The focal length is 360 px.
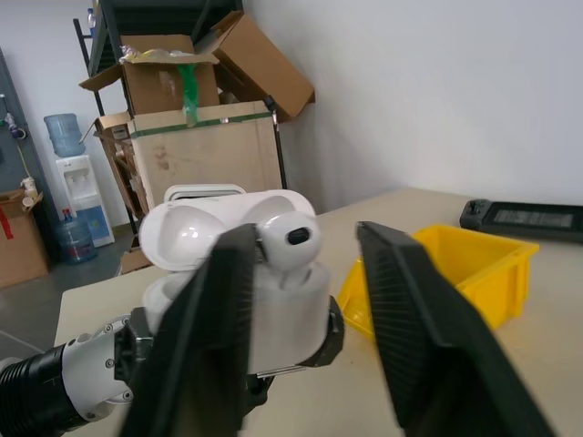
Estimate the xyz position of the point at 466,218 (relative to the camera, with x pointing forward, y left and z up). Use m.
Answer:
(0.617, -0.313, 0.000)

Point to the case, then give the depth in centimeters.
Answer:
(290, 317), 11.2 centimeters

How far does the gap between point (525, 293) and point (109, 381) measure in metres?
0.385

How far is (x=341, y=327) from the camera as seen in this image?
15.3 centimetres

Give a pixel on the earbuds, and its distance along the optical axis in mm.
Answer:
[290,238], 102 mm

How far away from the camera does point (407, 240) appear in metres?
0.081

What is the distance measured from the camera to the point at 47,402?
0.222 m

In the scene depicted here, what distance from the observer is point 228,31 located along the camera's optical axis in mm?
1030

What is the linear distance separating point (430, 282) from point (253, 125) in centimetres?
107.0

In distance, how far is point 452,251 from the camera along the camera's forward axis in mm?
445

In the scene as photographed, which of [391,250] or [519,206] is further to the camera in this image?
[519,206]

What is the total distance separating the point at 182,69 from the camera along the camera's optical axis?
0.974 meters

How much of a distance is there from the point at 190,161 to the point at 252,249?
0.998 m

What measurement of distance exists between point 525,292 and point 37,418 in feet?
1.402

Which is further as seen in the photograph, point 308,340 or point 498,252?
point 498,252

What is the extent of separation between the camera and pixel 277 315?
110mm

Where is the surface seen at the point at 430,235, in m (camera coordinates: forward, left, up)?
(0.449, -0.181, -0.021)

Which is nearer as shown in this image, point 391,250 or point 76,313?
point 391,250

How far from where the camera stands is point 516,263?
34.8 centimetres
